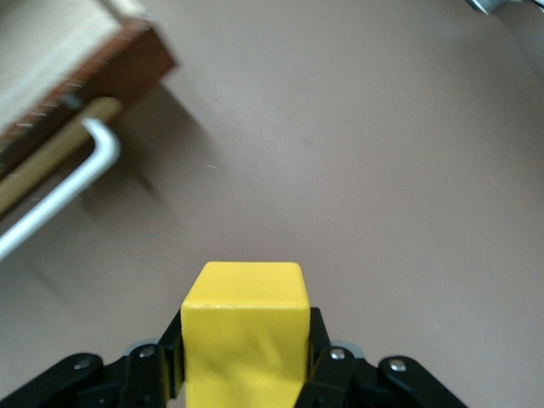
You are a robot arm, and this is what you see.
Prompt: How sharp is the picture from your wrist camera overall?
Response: Soft and somewhat blurry

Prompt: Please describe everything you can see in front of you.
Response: A bright yellow block sits between the black, bolted fingers of my gripper at the bottom of the view. Below is a mostly bare, greyish-brown surface. At the upper left there is a blurry wooden object with a pale bent bar beside it, and a bit of something shiny shows at the top right.

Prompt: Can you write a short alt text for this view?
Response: A robot gripper holds a yellow block above a plain greyish-brown surface, with part of a wooden object at the upper left.

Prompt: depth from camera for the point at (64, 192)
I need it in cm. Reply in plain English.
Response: Somewhere near 24.3cm.

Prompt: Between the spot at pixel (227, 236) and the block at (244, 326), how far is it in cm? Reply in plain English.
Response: Roughly 27.5cm in a straight line.

